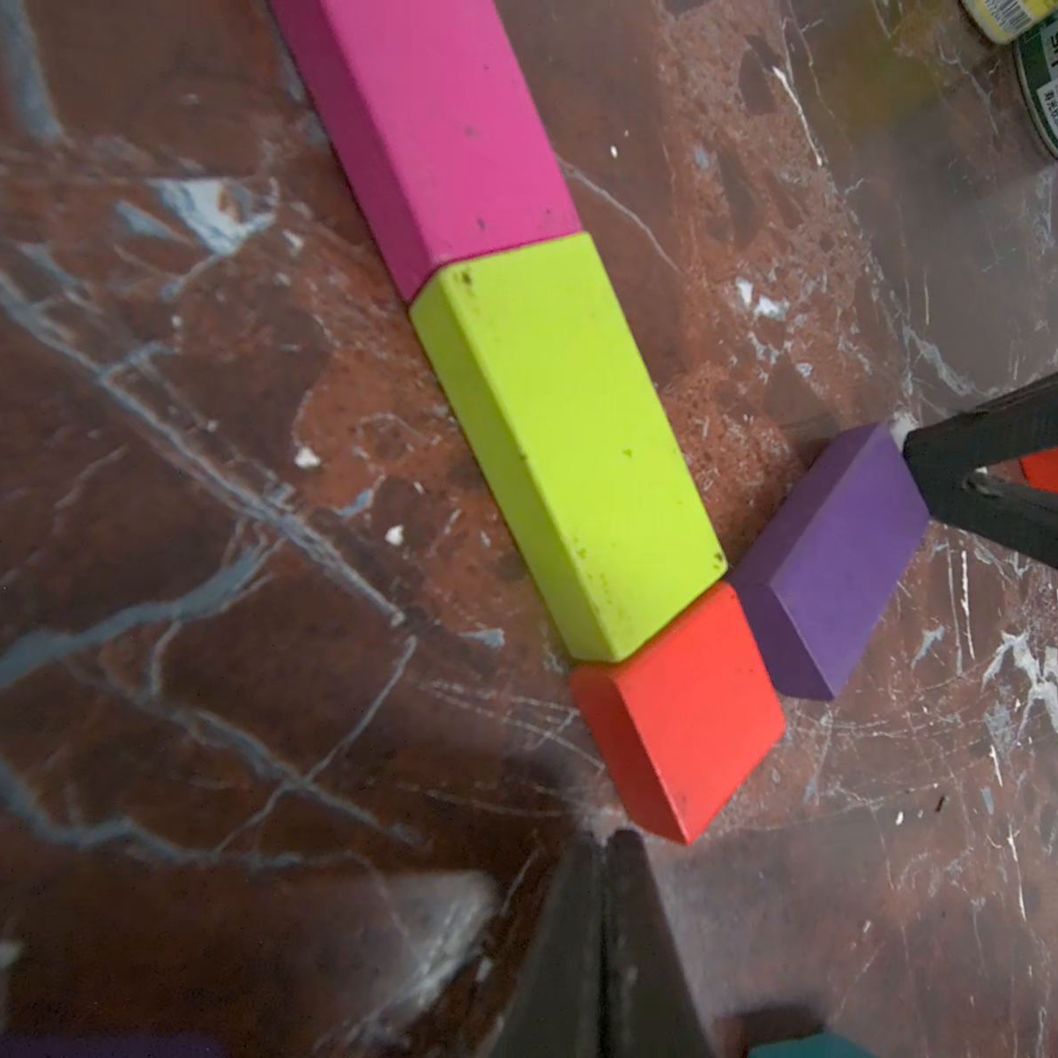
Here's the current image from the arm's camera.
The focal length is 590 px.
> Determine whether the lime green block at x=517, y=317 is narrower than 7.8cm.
yes
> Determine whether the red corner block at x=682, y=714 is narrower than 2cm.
no
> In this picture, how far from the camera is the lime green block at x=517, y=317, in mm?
88mm from the camera.
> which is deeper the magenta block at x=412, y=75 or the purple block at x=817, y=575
The purple block is further away.
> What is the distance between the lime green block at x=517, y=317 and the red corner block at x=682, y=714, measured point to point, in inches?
Close to 2.5in.
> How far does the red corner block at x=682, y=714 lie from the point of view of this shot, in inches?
Around 3.8in.
